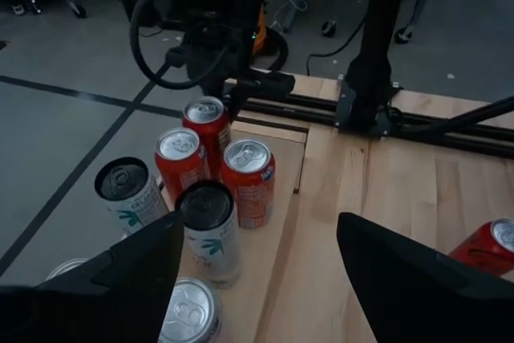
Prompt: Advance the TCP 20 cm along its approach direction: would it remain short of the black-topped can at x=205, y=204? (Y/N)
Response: N

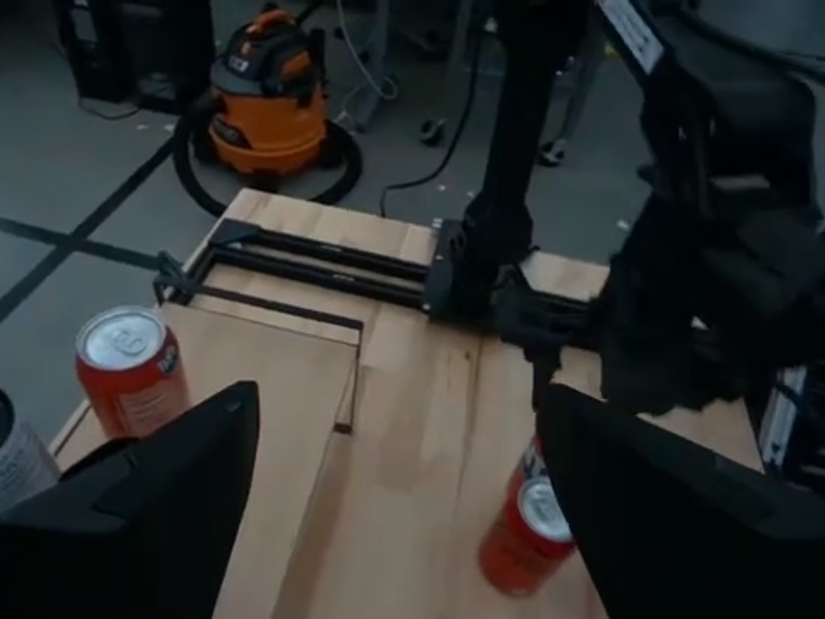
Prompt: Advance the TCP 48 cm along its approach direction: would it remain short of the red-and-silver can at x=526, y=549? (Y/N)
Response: N

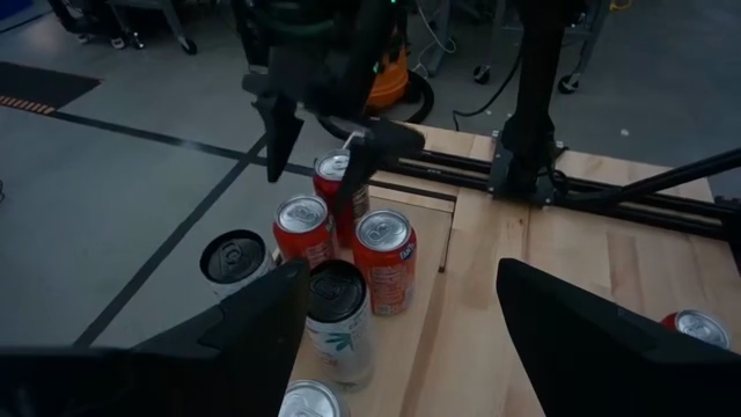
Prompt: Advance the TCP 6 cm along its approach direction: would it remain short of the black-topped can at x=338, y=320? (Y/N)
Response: Y

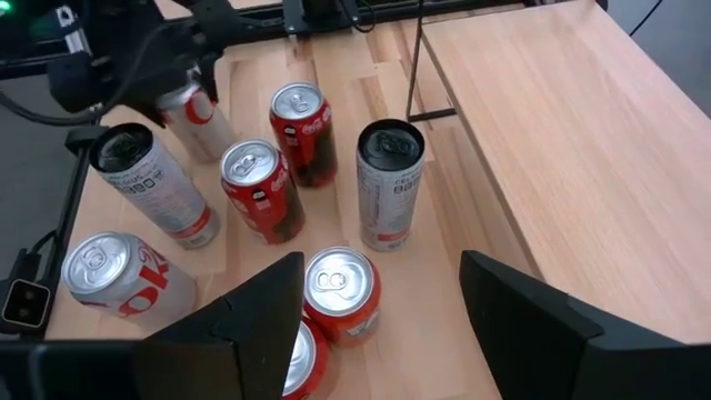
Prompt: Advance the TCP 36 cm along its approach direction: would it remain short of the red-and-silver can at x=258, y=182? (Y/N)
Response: N

